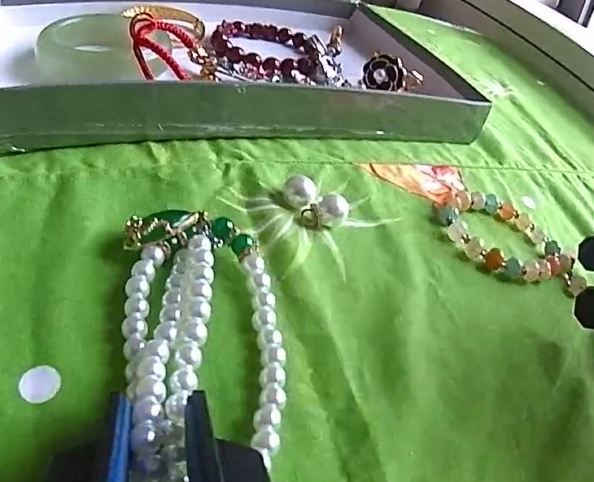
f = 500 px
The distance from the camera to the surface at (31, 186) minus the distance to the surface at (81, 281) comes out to 0.025 m.
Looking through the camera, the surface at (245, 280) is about 0.171 m away.
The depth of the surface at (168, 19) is 0.335 m.
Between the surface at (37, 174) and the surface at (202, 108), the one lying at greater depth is the surface at (202, 108).
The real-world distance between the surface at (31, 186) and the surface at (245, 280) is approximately 0.093 m.
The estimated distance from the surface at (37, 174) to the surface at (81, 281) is 0.062 m.
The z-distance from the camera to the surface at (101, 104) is 0.192 m.
